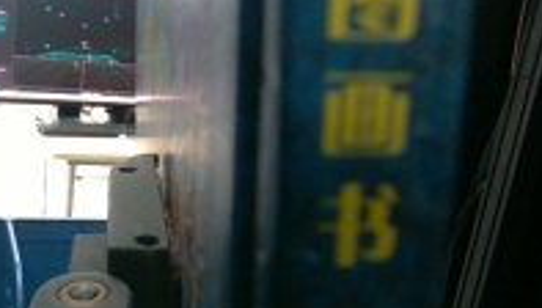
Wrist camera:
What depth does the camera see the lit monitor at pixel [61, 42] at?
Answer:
Roughly 1.7 meters.
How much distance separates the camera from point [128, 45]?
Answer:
Roughly 1.8 meters.
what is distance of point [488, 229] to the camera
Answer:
Roughly 1.6 meters.
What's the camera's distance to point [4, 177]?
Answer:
Roughly 1.6 meters.
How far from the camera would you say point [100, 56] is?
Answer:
Roughly 1.8 meters.
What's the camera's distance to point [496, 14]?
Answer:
Roughly 1.6 meters.
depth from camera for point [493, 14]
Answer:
Roughly 1.6 meters.
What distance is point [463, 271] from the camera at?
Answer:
Roughly 1.6 meters.
